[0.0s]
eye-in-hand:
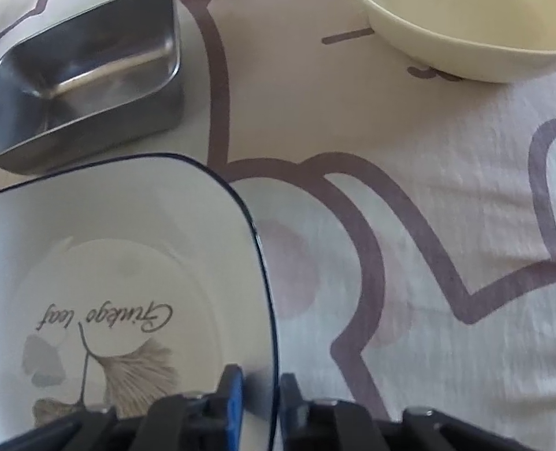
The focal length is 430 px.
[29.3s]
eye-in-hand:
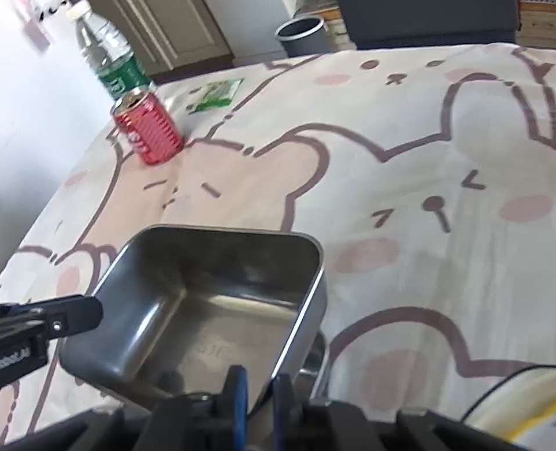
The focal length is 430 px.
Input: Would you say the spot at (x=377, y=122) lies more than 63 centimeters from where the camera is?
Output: no
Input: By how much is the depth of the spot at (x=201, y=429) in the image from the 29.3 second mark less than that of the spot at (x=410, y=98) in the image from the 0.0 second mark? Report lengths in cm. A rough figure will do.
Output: 14 centimeters
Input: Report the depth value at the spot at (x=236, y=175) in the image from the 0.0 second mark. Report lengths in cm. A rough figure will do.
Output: about 22 centimeters
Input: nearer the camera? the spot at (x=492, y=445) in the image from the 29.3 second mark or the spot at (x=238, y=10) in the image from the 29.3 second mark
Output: the spot at (x=492, y=445) in the image from the 29.3 second mark
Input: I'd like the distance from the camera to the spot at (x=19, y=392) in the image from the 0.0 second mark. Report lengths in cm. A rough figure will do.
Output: about 18 centimeters
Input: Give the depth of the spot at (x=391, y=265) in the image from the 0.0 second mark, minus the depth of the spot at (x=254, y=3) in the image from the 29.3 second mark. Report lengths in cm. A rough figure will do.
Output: -183 centimeters
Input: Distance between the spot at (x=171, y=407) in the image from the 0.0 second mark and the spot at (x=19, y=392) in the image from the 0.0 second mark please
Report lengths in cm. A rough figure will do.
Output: about 16 centimeters
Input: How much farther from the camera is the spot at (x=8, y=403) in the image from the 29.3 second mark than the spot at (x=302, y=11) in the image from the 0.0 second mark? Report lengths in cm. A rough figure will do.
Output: 10 centimeters
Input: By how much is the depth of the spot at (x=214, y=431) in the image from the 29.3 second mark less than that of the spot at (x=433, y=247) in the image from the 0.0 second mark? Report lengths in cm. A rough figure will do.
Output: 11 centimeters
